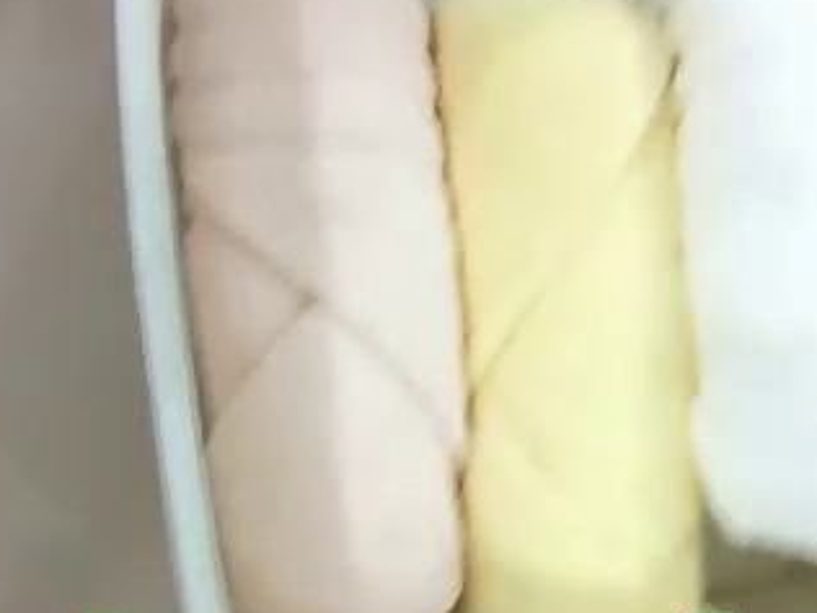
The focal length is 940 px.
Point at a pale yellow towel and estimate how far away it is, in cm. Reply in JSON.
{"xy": [557, 71], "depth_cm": 24.4}
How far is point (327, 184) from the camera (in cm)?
24.2
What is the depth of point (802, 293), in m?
0.222
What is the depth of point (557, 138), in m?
0.247
